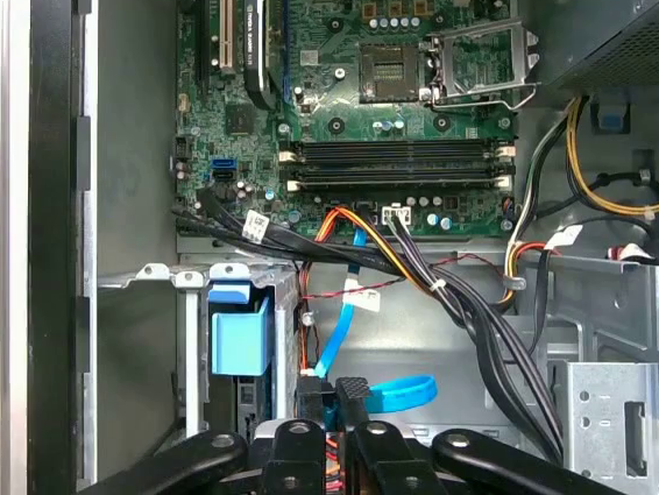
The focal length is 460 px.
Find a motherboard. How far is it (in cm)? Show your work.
Location: (314, 69)
Edge pixels: (178, 86), (501, 86)
Size in the image = 501 - 178 = 323 px
Physical size ≈ 23.0 cm
Depth = focal length × physical size / size in the image = 460 × 23.0 / 323 = 32.8 cm
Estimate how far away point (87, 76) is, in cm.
19.5
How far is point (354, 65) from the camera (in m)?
0.336
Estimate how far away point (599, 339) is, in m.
0.216
